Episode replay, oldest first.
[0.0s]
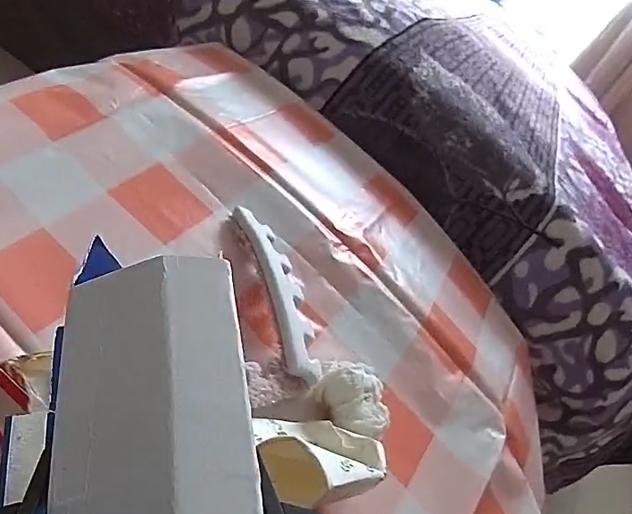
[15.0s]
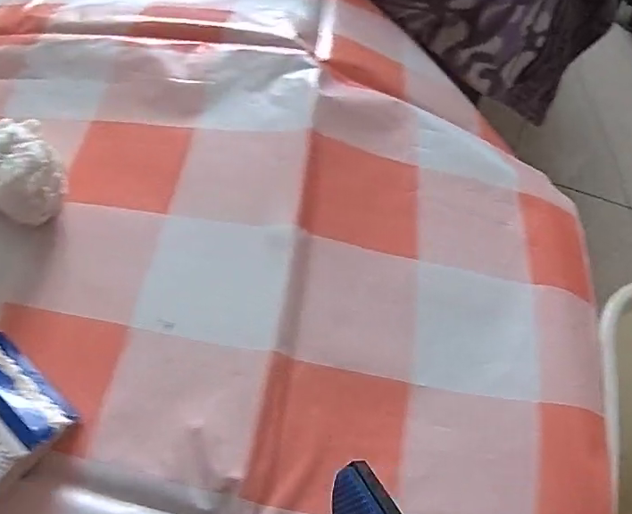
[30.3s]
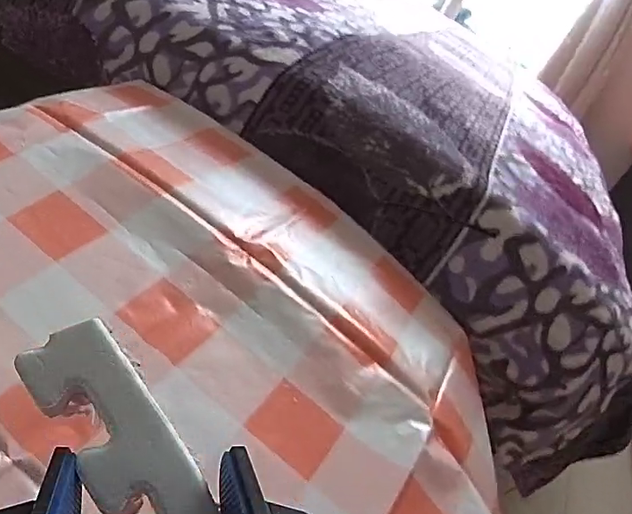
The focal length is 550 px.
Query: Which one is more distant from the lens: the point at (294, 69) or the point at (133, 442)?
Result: point at (294, 69)
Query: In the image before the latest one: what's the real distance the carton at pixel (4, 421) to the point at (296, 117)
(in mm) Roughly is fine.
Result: 192
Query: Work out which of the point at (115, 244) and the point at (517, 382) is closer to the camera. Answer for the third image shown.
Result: point at (115, 244)
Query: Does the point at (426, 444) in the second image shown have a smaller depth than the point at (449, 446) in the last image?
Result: Yes.
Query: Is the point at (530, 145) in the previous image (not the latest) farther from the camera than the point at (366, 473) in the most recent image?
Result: Yes.
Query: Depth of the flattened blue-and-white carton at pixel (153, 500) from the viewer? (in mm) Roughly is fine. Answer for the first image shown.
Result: 86
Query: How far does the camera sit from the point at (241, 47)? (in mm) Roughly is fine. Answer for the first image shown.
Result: 605
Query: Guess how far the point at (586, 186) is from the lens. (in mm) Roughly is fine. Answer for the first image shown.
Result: 725
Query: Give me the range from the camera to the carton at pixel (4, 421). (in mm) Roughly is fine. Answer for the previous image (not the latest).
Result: 158
